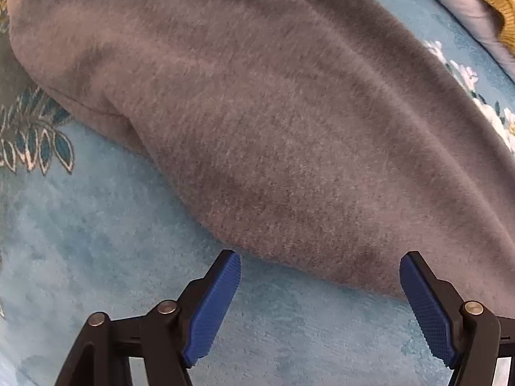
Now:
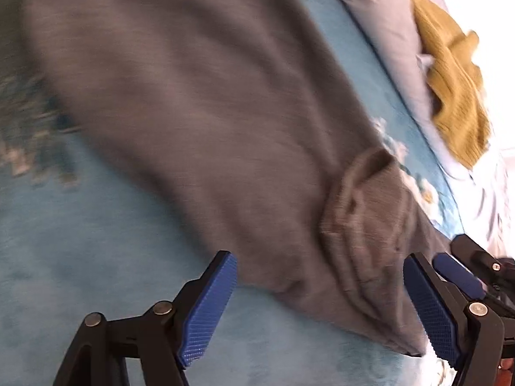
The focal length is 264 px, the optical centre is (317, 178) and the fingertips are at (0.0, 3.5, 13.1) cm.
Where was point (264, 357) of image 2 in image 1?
[298, 339]
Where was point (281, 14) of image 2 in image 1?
out of view
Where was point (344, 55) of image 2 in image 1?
out of view
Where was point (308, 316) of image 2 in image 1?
[358, 290]
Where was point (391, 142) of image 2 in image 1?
[455, 67]
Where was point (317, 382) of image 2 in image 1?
[374, 369]
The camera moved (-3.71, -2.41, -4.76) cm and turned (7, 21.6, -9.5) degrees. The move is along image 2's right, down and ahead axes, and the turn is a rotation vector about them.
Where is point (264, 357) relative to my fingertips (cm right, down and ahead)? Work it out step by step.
Match in image 1: (298, 339)
Lens distortion: significant, but it mostly cancels in the depth
Without the rotation = (298, 339) rotated by (-7, -21.6, 9.5) degrees = (145, 398)
Disparity in x = 145 - 264 = -119 px
Pixels from centre = 145 - 317 = -172 px
Depth = (focal length · move right - pixels from centre · move ahead) / disparity = (264 · (-3.71) - (-172) · (-4.76)) / (-119) = (-979.44 - 818.72) / (-119) = -1798.16 / (-119) = 15.1 cm
Right of the camera ≈ -3.7 cm
Down from the camera ≈ 12.5 cm
Offset = (right, down, depth) - fingertips = (-3.7, 12.5, 15.1) - (0.0, 3.5, 13.1) = (-3.7, 9.0, 2.0) cm
If I closed now, would that point be between the fingertips? no
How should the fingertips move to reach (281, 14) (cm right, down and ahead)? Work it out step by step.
Match in image 1: out of view, so can't triangulate
Estimated depth ≈ 22.2 cm
Right of the camera ≈ -3.5 cm
Down from the camera ≈ -16.1 cm
Offset = (right, down, depth) - fingertips = (-3.5, -16.1, 22.2) - (0.0, 3.5, 13.1) = (-3.5, -19.6, 9.1) cm
If I closed now, would that point be between the fingertips? no
